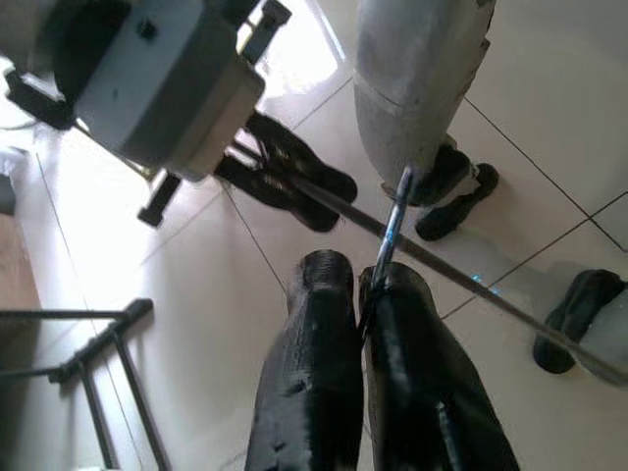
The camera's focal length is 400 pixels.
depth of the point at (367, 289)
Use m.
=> 0.086 m
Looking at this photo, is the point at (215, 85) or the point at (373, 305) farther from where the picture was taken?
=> The point at (215, 85)
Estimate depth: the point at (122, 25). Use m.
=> 0.123 m
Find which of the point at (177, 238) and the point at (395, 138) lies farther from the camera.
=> The point at (177, 238)
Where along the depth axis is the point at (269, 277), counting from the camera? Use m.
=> 0.909 m
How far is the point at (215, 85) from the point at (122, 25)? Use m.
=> 0.042 m
